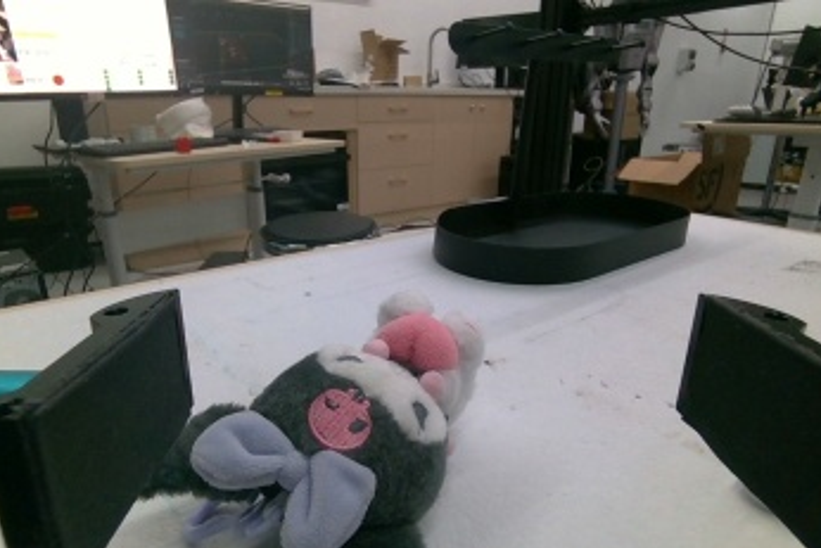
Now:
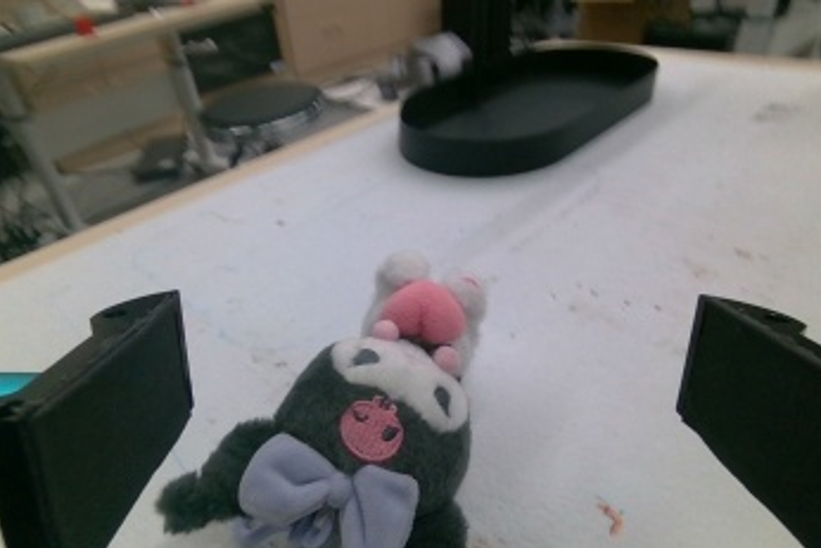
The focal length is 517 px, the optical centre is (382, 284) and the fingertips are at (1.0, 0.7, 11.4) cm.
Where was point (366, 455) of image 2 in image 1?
[329, 442]
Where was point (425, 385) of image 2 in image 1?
[404, 393]
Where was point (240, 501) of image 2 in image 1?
[192, 456]
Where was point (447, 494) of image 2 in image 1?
[408, 510]
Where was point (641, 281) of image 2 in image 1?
[656, 380]
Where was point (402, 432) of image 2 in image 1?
[370, 427]
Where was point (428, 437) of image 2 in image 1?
[396, 437]
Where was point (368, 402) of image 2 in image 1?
[343, 392]
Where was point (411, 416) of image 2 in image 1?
[382, 413]
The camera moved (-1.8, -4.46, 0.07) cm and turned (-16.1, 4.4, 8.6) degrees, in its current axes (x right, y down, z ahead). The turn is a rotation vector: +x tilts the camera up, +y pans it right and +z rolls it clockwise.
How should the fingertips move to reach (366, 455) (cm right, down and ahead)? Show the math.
Same point in image 1: (329, 442)
Lens distortion: small
With the camera's turn undone = (329, 442) rotated by (16.1, -4.4, -8.6) degrees = (305, 302)
Parallax in y = 302 − 455 = -153 px
Pixels from centre = 302 − 284 = 18 px
Depth = (focal length × move down − pixels from centre × move ahead) ÷ parallax = (517 × (-4.46) − 18 × 0.07) ÷ (-153) = (-2305.82 − 1.26) ÷ (-153) = -2307.08 ÷ (-153) = 15.1 cm
Right of the camera = (x − centre x) × depth ÷ focal length = (366 − 382) × 15.1 ÷ 517 = -0.5 cm
Down from the camera = (y − centre y) × depth ÷ focal length = (455 − 284) × 15.1 ÷ 517 = 5.0 cm
Offset = (right, down, depth) − fingertips = (-0.5, 5.0, 15.1) − (1.0, 0.7, 11.4) = (-1.5, 4.3, 3.7) cm
Between the fingers? no
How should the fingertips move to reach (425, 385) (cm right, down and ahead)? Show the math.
Same point in image 1: (404, 393)
Lens distortion: small
With the camera's turn undone = (404, 393) rotated by (16.1, -4.4, -8.6) degrees = (369, 245)
Parallax in y = 245 − 385 = -140 px
Pixels from centre = 245 − 284 = -39 px
Depth = (focal length × move down − pixels from centre × move ahead) ÷ parallax = (517 × (-4.46) − (-39) × 0.07) ÷ (-140) = (-2305.82 − (-2.73)) ÷ (-140) = -2303.09 ÷ (-140) = 16.5 cm
Right of the camera = (x − centre x) × depth ÷ focal length = (425 − 382) × 16.5 ÷ 517 = 1.4 cm
Down from the camera = (y − centre y) × depth ÷ focal length = (385 − 284) × 16.5 ÷ 517 = 3.2 cm
Offset = (right, down, depth) − fingertips = (1.4, 3.2, 16.5) − (1.0, 0.7, 11.4) = (0.4, 2.5, 5.1) cm
Between the fingers? no
